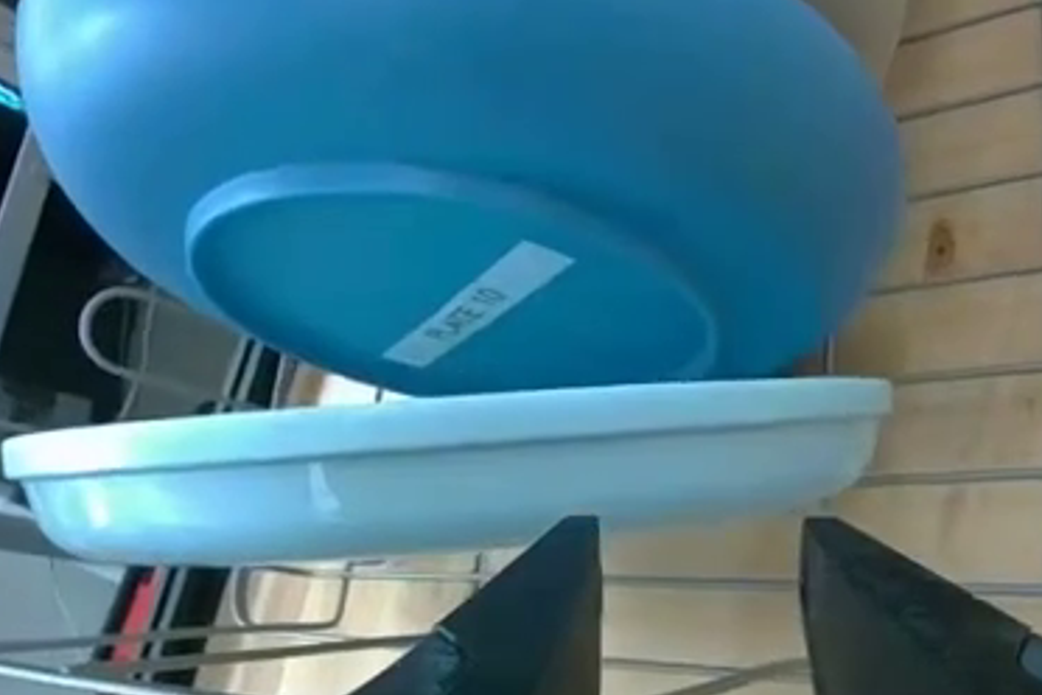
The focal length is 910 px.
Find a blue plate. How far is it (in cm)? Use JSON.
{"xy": [441, 116], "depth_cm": 14.5}
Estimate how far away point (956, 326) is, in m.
0.253
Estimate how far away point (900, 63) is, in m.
0.286
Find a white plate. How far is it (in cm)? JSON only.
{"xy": [441, 472], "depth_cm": 12.8}
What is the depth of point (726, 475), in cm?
13.9
